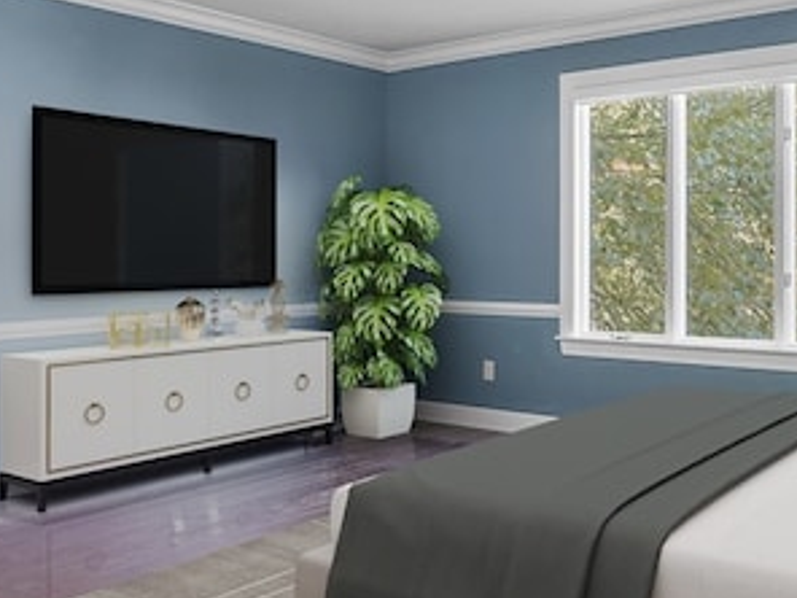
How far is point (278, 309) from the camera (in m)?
5.62
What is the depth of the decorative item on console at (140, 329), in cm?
498.0
